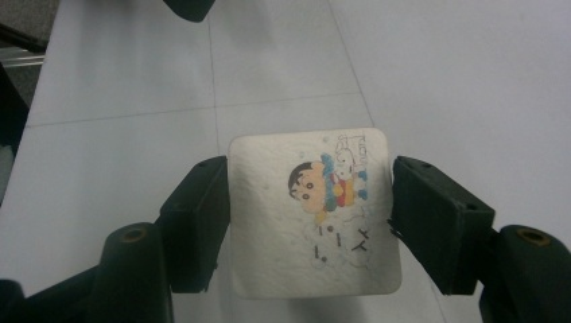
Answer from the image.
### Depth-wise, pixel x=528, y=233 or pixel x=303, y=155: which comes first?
pixel x=528, y=233

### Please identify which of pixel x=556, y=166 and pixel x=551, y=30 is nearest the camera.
pixel x=556, y=166

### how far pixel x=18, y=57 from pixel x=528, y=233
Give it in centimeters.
139.7 centimeters

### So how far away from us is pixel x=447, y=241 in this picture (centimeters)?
6.6 centimeters

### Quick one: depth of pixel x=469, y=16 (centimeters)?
22.6 centimeters

